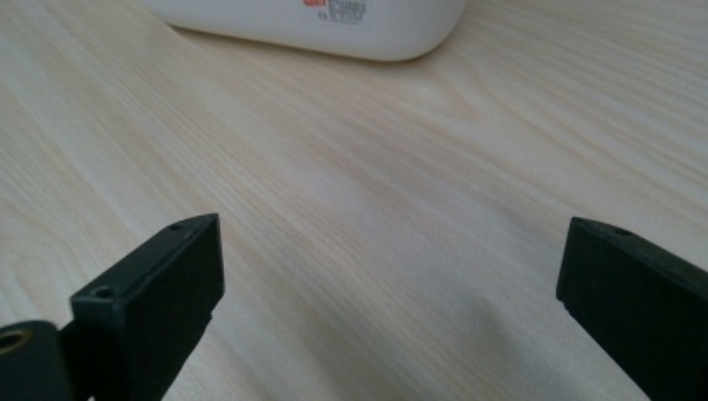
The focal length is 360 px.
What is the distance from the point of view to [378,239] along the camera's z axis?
136 millimetres

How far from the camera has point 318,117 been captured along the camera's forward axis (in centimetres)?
16.3

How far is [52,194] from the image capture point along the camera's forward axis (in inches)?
6.07

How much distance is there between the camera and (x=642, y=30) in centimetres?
17.5

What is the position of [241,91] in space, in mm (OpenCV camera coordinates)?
(-54, -52, 173)

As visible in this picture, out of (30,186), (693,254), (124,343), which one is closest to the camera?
(124,343)

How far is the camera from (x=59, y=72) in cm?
18.7

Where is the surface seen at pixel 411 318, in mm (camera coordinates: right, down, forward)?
(20, 40, 123)

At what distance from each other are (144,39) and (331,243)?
15.8 centimetres

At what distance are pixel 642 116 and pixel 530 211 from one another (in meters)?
0.070

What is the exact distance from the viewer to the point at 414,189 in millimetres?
144

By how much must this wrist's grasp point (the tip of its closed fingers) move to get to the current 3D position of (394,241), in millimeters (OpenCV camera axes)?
(7, 9, 23)

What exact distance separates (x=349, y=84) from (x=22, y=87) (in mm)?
168

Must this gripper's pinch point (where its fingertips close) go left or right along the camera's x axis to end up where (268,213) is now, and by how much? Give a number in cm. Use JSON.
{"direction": "left", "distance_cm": 4.3}

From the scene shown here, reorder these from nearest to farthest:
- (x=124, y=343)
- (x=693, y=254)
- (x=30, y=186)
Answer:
(x=124, y=343) → (x=693, y=254) → (x=30, y=186)

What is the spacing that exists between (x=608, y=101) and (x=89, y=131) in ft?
0.774

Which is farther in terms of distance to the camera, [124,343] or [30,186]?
[30,186]

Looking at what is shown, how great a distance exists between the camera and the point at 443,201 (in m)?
0.142

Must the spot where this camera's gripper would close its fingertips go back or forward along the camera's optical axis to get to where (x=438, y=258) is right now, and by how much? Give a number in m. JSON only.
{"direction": "forward", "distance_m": 0.019}

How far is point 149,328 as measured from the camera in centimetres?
6.1

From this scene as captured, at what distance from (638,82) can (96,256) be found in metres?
0.241

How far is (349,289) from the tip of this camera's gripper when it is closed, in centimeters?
3.1

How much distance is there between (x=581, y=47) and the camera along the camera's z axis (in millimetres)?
172

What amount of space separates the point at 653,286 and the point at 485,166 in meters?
0.087

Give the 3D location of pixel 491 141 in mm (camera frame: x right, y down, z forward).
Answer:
(58, -25, 152)

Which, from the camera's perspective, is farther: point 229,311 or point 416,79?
point 416,79

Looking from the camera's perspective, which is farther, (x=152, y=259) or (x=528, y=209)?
(x=528, y=209)
